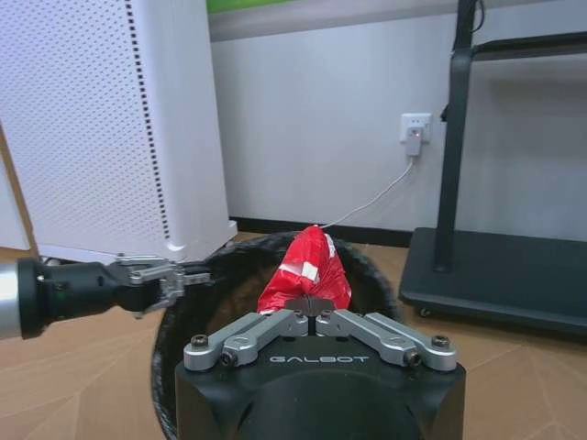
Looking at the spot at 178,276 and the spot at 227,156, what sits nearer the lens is the spot at 178,276.
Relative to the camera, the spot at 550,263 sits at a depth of 89 centimeters.
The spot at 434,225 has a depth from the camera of 116 centimeters.
